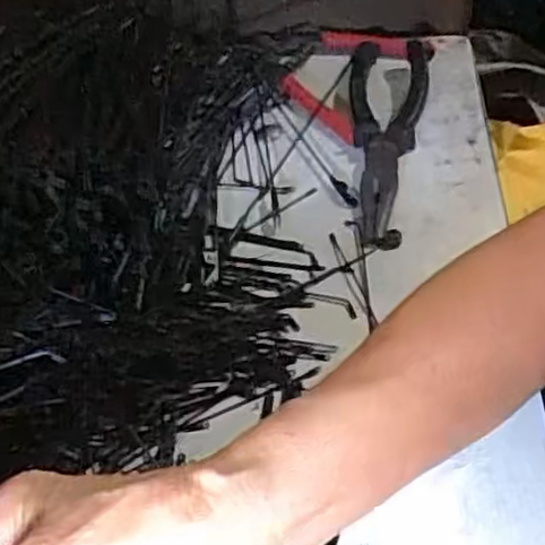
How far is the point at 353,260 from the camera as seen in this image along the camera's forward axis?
43.2 cm

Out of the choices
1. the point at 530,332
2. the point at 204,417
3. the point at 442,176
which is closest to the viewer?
the point at 530,332

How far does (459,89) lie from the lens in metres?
0.522

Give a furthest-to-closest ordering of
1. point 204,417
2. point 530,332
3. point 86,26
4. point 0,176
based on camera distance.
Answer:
1. point 86,26
2. point 0,176
3. point 204,417
4. point 530,332

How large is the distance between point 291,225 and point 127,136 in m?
0.112

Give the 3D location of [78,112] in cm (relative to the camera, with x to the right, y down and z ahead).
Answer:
(-11.2, -9.5, 45.7)

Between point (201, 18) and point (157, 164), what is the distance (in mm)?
168

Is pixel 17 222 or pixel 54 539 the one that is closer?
pixel 54 539

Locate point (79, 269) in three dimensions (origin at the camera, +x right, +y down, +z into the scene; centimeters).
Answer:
(-9.7, -0.3, 40.5)

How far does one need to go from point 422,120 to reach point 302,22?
0.466 ft

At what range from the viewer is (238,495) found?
26.2 centimetres

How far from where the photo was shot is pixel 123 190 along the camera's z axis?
439 mm

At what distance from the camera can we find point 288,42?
1.872 feet

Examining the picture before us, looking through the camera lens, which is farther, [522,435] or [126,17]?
[126,17]

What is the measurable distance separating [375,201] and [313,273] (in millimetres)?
63

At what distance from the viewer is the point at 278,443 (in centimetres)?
27.4

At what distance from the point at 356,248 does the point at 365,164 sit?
0.063 metres

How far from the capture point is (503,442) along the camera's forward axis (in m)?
0.329

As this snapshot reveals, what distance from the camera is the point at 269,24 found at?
57.6 centimetres

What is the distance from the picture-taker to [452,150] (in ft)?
1.580

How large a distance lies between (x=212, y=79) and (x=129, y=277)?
184 mm

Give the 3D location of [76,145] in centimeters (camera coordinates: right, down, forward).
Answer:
(-10.9, -7.2, 43.8)

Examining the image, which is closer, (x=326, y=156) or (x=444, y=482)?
(x=444, y=482)
